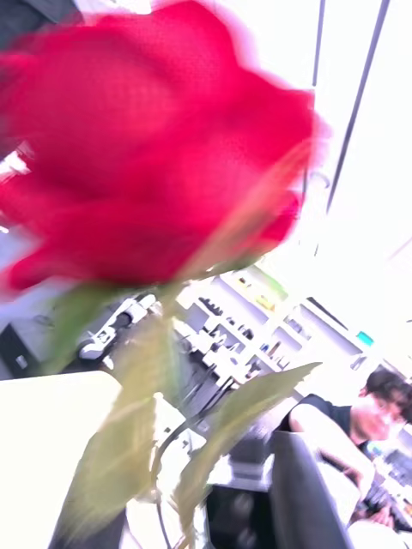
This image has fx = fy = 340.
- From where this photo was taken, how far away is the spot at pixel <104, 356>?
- 237 cm
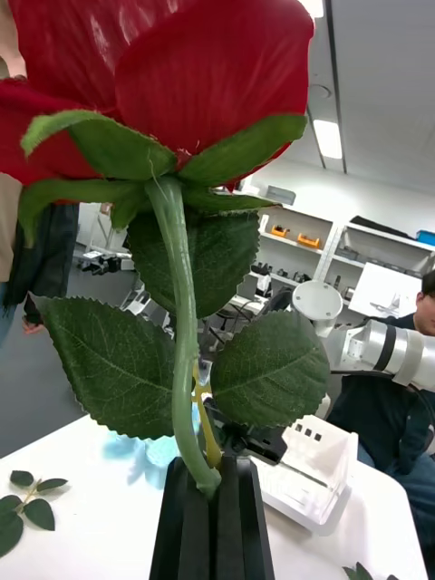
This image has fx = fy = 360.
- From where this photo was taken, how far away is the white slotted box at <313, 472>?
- 84 cm
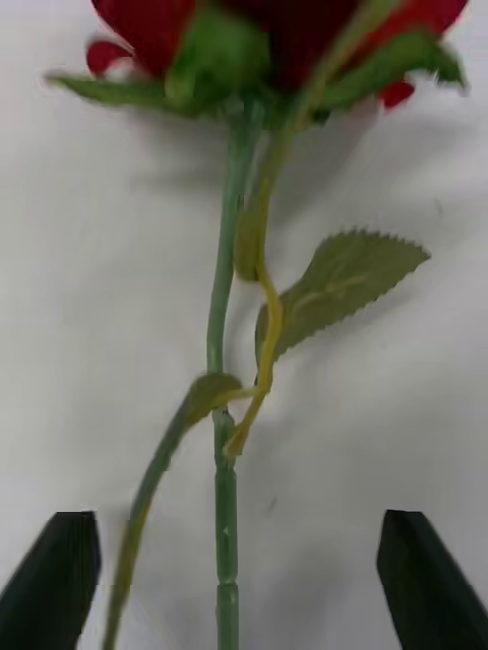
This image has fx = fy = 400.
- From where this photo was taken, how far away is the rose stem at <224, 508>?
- 12 cm
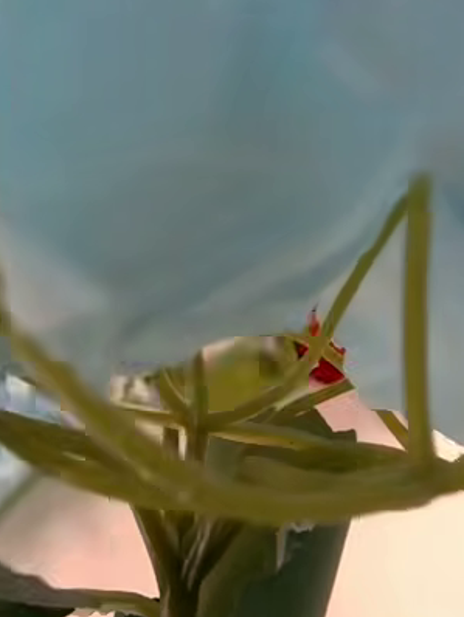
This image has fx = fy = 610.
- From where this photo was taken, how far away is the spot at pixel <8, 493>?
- 33 cm
